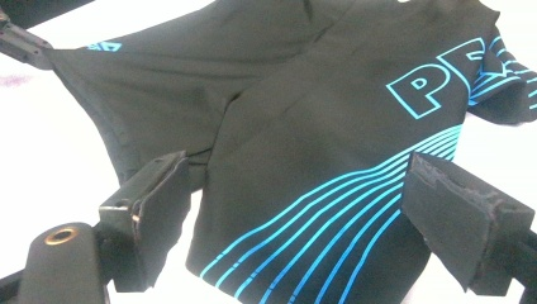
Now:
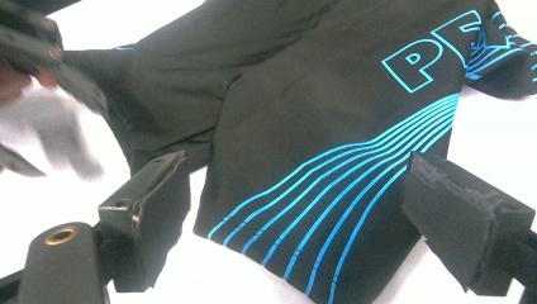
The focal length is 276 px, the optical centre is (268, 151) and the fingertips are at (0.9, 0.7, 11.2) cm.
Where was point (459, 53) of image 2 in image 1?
[465, 81]
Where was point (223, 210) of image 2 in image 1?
[217, 247]
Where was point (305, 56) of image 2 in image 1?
[308, 74]
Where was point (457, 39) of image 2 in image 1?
[464, 67]
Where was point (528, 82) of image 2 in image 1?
[526, 109]
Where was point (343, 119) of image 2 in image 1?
[346, 145]
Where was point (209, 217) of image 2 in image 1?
[202, 253]
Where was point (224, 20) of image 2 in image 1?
[224, 28]
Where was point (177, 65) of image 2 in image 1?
[173, 74]
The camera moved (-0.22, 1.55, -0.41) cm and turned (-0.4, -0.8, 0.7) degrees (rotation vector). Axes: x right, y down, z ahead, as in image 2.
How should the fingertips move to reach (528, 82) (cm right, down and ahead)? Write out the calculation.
In image 1: (526, 109)
Lens distortion: small
With the camera's turn undone = (526, 109) rotated by (0.4, 0.8, -0.7) degrees = (533, 103)
Disparity in y = 103 - 82 = 21 px
Pixels from centre = 103 - 151 = -48 px
Depth = (focal length * move down - pixels from centre * move ahead) / disparity = (276 * 1.55 - (-48) * (-0.41)) / 21 = (427.8 - 19.68) / 21 = 408.12 / 21 = 19.4 cm
Right of the camera ≈ 18.5 cm
Down from the camera ≈ -4.9 cm
From the fingertips = (right, down, depth) - fingertips = (18.5, -4.9, 19.4) - (0.9, 0.7, 11.2) = (17.6, -5.6, 8.2) cm
Between the fingers? no
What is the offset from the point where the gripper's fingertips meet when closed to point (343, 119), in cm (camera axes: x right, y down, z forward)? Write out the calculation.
In image 1: (346, 145)
Lens distortion: small
With the camera's turn undone = (346, 145) rotated by (0.4, 0.8, -0.7) degrees = (350, 142)
Disparity in y = 142 - 119 = 23 px
Pixels from centre = 142 - 151 = -9 px
Depth = (focal length * move down - pixels from centre * move ahead) / disparity = (276 * 1.55 - (-9) * (-0.41)) / 23 = (427.8 - 3.69) / 23 = 424.11 / 23 = 18.4 cm
Right of the camera = (x - centre x) * depth / focal length = (343 - 268) * 18.4 / 276 = 5.0 cm
Down from the camera = (y - centre y) * depth / focal length = (119 - 151) * 18.4 / 276 = -2.1 cm
From the fingertips = (right, down, depth) - fingertips = (5.0, -2.1, 18.4) - (0.9, 0.7, 11.2) = (4.1, -2.8, 7.2) cm
Between the fingers? no
